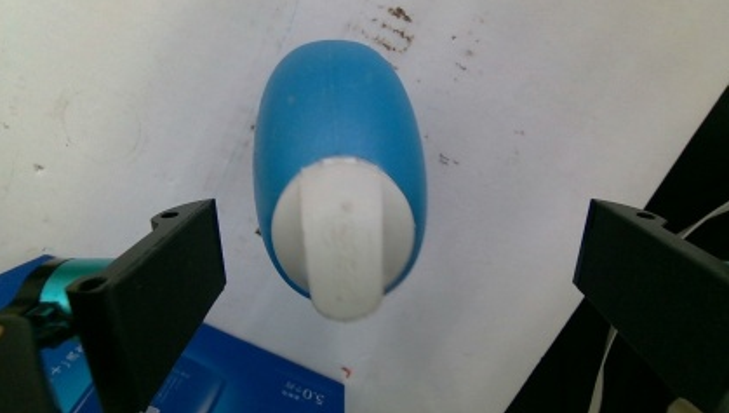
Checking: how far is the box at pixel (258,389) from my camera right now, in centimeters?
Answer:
The box at pixel (258,389) appears at a camera distance of 26.5 centimeters.
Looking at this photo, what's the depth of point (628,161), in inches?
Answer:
The distance from the camera to point (628,161) is 11.4 inches.
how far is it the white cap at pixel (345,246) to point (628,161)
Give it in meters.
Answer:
The vector from the white cap at pixel (345,246) to point (628,161) has a length of 0.291 meters.
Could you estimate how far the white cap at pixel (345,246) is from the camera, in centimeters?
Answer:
The z-distance from the camera to the white cap at pixel (345,246) is 9.0 centimeters.
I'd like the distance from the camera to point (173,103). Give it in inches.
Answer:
From the viewpoint of this photo, point (173,103) is 10.2 inches away.
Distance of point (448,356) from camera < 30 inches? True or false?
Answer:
true
